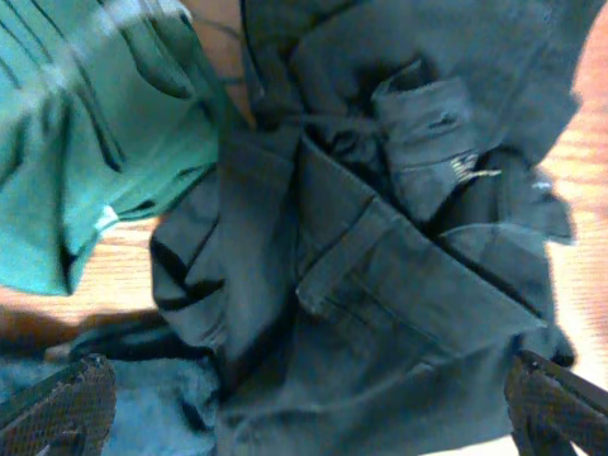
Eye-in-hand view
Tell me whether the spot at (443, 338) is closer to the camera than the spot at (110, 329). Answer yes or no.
Yes

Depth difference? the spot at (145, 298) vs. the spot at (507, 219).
5.6 centimetres

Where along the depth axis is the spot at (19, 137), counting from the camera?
20.0 centimetres

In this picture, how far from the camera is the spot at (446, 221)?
21.2 centimetres

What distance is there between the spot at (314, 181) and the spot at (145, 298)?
13.2 centimetres

